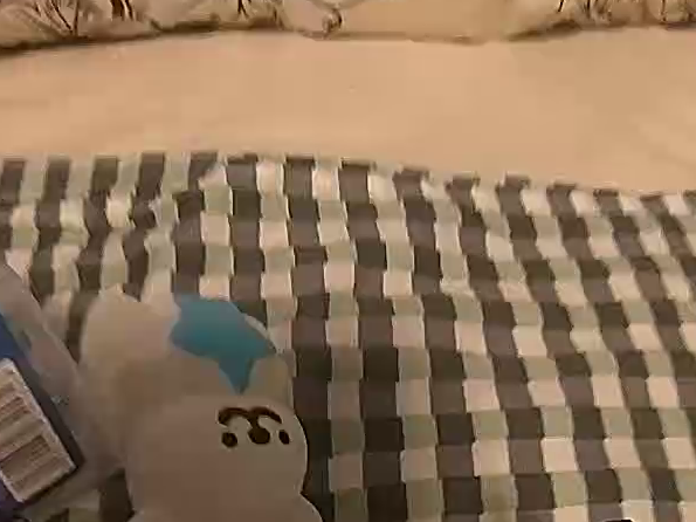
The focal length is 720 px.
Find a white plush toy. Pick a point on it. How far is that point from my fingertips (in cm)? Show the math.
Where the fingertips would meet: at (317, 519), depth ≈ 12.9 cm
White plush toy: at (185, 382), depth ≈ 15.4 cm
Forward = object depth - fingertip depth = 15.4 - 12.9 = 2.5 cm
Right of the fingertips ≈ -2.8 cm
Down from the fingertips ≈ -2.3 cm
Total distance = √(forward² + right² + down²) = √(2.5² + (-2.8)² + (-2.3)²) = 4.4 cm
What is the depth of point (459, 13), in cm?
32.7
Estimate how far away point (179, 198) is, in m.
0.228
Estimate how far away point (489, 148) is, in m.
0.280
